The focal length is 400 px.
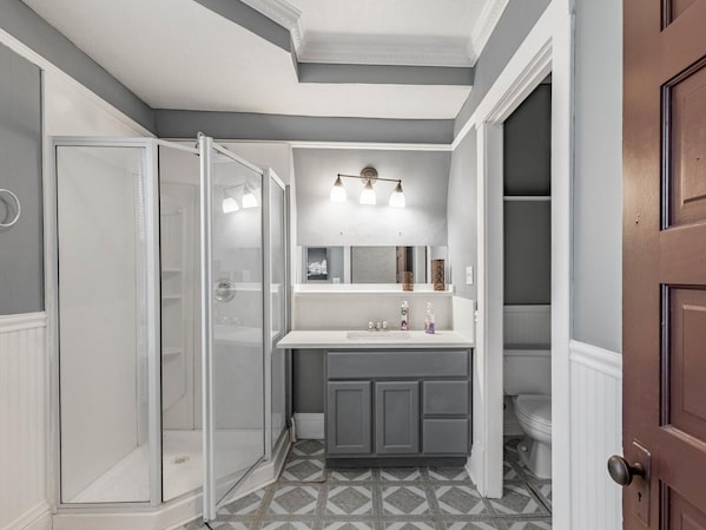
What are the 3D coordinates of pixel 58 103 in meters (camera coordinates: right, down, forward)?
(-1.38, -0.76, 1.90)

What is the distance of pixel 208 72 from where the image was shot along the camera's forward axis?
229 centimetres

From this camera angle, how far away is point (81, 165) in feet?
6.37

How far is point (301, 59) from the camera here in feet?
7.66

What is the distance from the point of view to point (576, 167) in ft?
4.03

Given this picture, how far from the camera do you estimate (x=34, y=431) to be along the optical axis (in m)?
1.81

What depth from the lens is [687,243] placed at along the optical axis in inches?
23.7

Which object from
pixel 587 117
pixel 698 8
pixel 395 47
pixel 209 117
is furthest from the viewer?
pixel 209 117

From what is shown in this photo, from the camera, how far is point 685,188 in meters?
0.62

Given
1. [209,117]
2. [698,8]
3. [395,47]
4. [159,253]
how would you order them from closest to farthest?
[698,8] → [159,253] → [395,47] → [209,117]

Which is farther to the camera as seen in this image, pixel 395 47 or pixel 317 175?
pixel 317 175

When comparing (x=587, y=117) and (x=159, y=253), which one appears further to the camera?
(x=159, y=253)

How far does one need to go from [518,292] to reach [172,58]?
8.33 ft

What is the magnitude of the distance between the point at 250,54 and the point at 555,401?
2.10m

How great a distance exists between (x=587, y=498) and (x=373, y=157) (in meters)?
2.41

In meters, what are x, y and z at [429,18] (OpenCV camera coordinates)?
(0.40, -1.27, 2.07)

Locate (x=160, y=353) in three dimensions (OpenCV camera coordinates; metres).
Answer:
(-0.91, 0.42, 1.93)

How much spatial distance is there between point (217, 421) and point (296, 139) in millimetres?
1944

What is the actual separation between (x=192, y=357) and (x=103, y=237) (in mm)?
737

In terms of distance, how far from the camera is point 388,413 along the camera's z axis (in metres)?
2.41

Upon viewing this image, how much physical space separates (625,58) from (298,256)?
2499 mm

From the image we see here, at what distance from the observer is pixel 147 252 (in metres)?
1.92

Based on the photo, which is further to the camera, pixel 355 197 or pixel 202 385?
pixel 355 197
